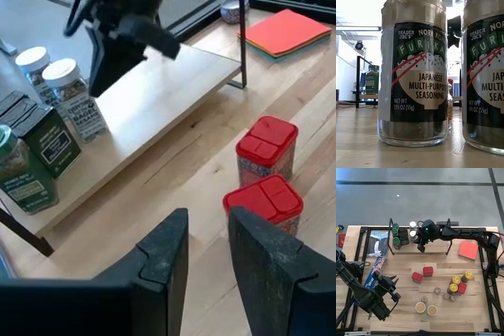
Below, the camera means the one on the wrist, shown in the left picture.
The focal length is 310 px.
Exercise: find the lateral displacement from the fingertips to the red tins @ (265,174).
right 84 mm
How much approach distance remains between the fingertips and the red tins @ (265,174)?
211 mm
